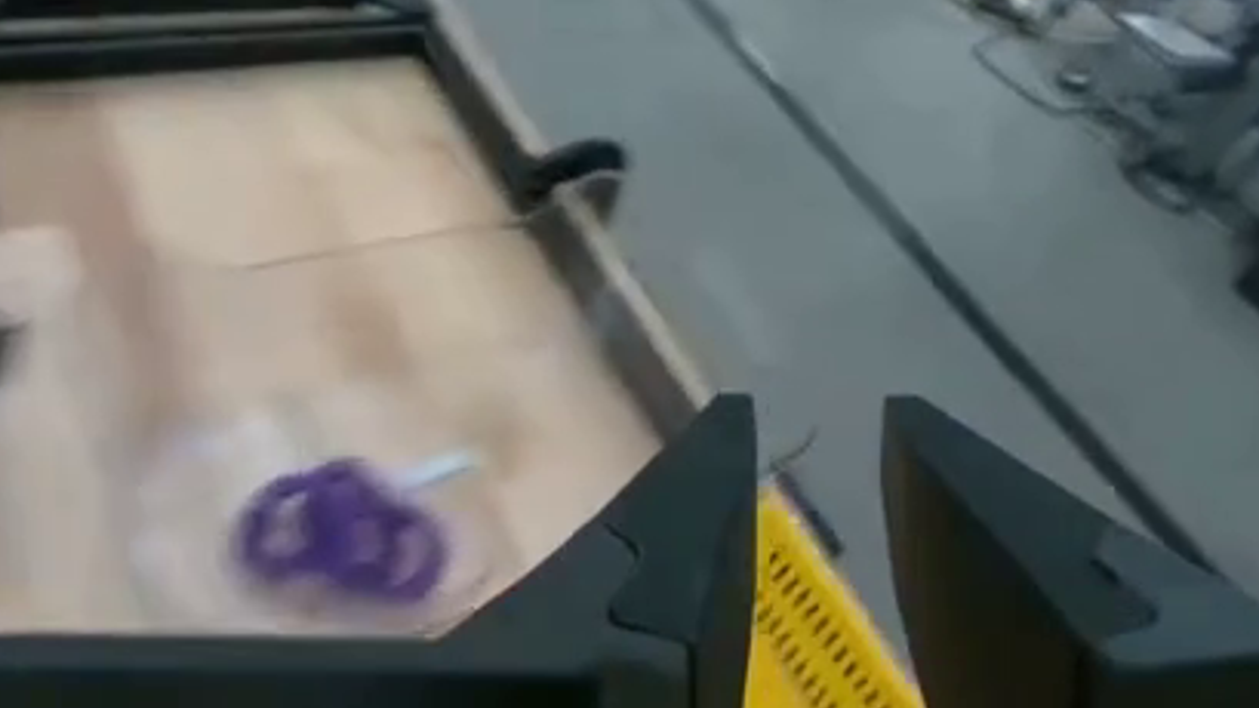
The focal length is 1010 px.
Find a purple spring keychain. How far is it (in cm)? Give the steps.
Location: (333, 531)
Opposite edges: (243, 510), (444, 543)
Size in the image = sqrt((444 - 243)**2 + (543 - 510)**2) = 204 px
Physical size ~ 8.0 cm
Depth = focal length * physical size / size in the image = 1010 * 8.0 / 204 = 39.6 cm
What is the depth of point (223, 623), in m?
0.376
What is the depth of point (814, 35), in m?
2.722
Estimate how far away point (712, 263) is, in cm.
194.6
